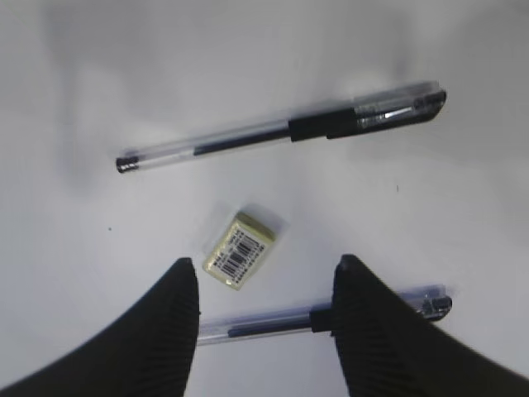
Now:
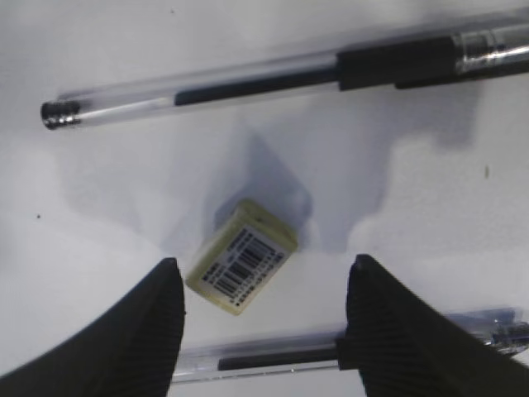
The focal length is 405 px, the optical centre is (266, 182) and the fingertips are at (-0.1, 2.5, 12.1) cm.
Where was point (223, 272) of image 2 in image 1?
[226, 259]
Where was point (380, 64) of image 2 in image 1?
[313, 125]
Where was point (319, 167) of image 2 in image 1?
[284, 188]
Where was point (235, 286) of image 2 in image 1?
[234, 269]
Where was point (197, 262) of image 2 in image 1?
[209, 253]
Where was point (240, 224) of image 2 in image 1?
[235, 227]
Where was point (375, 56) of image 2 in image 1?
[310, 121]
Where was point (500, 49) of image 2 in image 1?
[383, 113]
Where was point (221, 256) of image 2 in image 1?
[224, 248]
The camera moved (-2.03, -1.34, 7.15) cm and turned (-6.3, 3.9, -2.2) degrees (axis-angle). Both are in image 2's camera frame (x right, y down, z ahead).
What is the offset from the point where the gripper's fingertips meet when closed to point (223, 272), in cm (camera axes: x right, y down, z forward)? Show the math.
Same point in image 1: (226, 259)
Lens distortion: small
Without the rotation = (226, 259) rotated by (6.3, -3.9, 2.2) degrees = (197, 212)
Shift in y = 212 − 272 = -60 px
Pixels from centre = 212 − 182 = 30 px
Depth = (focal length × move down − pixels from centre × move ahead) / shift = (405 × (-1.34) − 30 × 7.15) / (-60) = (-542.7 − 214.5) / (-60) = -757.2 / (-60) = 12.6 cm
Right of the camera = (x − centre x) × depth / focal length = (223 − 266) × 12.6 / 405 = -1.3 cm
Down from the camera = (y − centre y) × depth / focal length = (272 − 182) × 12.6 / 405 = 2.8 cm
From the fingertips = (right, down, depth) − fingertips = (-1.3, 2.8, 12.6) − (-0.1, 2.5, 12.1) = (-1.2, 0.3, 0.5) cm
Is that point where the fingertips would close? yes
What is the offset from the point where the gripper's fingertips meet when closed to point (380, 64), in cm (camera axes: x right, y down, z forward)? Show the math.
Same point in image 1: (313, 125)
Lens distortion: small
Without the rotation = (313, 125) rotated by (6.3, -3.9, 2.2) degrees = (289, 81)
Shift in x = 289 − 380 = -91 px
Pixels from centre = 289 − 266 = 23 px
Depth = (focal length × move right − pixels from centre × move ahead) / shift = (405 × (-2.03) − 23 × 7.15) / (-91) = (-822.15 − 164.45) / (-91) = -986.6 / (-91) = 10.8 cm
Right of the camera = (x − centre x) × depth / focal length = (380 − 266) × 10.8 / 405 = 3.0 cm
Down from the camera = (y − centre y) × depth / focal length = (64 − 182) × 10.8 / 405 = -3.1 cm
From the fingertips = (right, down, depth) − fingertips = (3.0, -3.1, 10.8) − (-0.1, 2.5, 12.1) = (3.1, -5.6, -1.3) cm
Is that point where the fingertips would close? no
